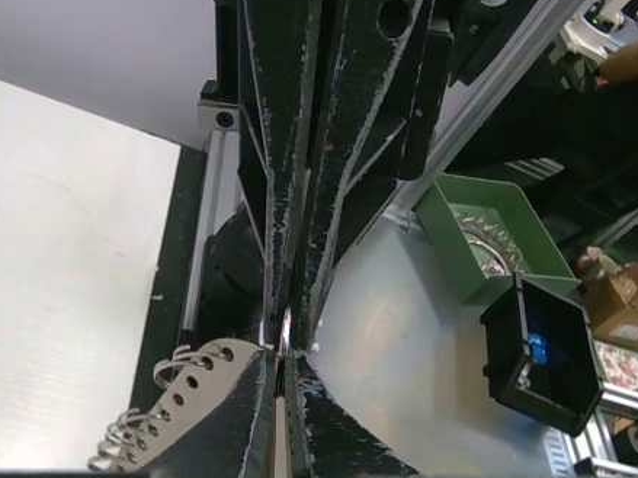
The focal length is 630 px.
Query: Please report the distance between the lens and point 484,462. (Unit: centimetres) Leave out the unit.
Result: 69.7
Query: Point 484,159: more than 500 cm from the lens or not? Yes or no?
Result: no
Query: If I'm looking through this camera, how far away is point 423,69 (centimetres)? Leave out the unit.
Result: 20.6
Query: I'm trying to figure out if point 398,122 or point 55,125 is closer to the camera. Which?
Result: point 398,122
